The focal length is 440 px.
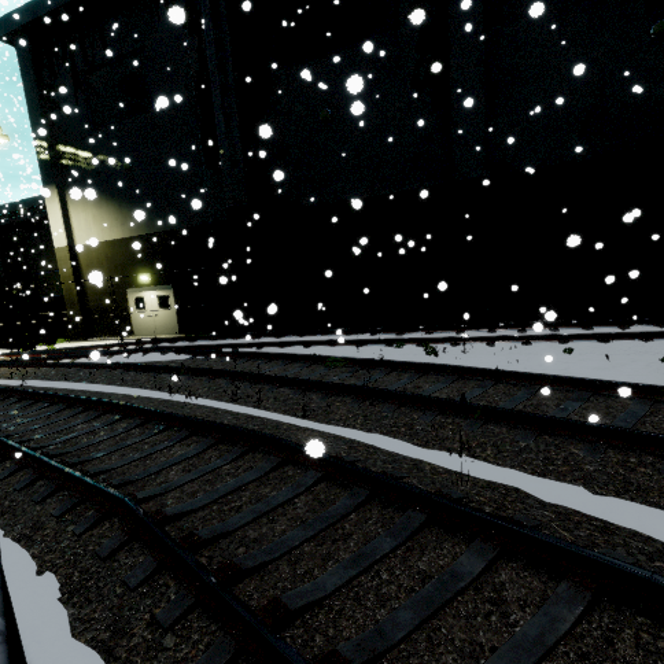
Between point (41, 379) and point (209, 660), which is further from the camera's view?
point (41, 379)

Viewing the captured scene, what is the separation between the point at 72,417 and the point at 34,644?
6232 millimetres

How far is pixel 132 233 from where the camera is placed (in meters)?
21.1

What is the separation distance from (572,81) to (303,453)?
15.1 m

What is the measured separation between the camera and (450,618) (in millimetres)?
3053

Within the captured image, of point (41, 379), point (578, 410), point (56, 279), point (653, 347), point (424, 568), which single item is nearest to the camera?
point (424, 568)

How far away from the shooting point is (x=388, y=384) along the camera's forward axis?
29.8 feet

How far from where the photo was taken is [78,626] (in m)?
3.15

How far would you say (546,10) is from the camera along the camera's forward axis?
48.1ft

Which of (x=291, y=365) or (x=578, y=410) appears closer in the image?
(x=578, y=410)

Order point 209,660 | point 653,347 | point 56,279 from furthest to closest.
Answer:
point 56,279
point 653,347
point 209,660

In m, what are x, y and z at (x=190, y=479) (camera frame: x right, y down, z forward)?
(-1.81, 1.88, 5.31)

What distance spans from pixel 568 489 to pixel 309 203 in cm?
1523

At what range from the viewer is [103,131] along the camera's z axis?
20.7m

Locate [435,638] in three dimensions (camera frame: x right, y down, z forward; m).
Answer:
(0.68, 2.05, 2.88)

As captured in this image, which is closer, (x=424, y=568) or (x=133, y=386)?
(x=424, y=568)

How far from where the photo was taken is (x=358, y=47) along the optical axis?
54.2 feet

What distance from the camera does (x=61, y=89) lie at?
7.96m

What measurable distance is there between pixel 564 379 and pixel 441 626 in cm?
593

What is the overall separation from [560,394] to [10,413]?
1102 centimetres

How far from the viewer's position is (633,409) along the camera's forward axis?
6769mm

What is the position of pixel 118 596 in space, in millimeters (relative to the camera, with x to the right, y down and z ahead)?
(-1789, 2216, 3398)

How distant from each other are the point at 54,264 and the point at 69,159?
22.9ft
